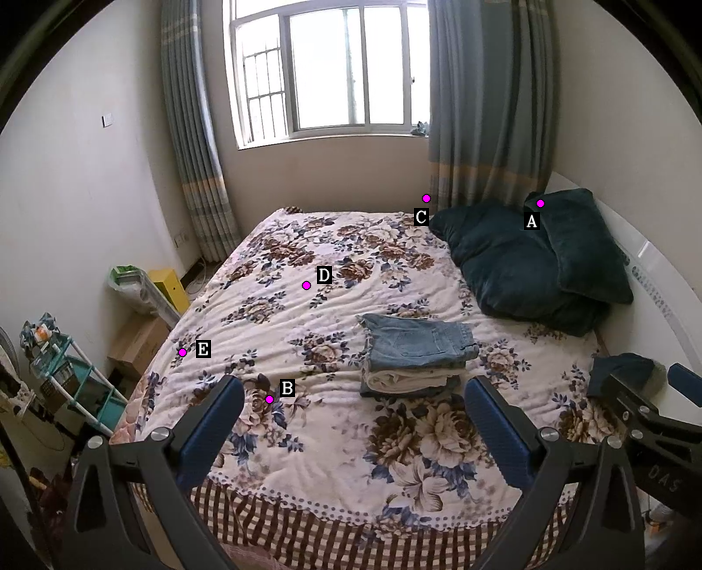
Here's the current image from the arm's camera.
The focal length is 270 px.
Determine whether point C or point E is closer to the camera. Point E is closest.
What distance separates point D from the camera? Close to 114.3 cm.
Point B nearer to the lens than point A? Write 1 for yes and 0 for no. 1
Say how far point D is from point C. 117.6 cm
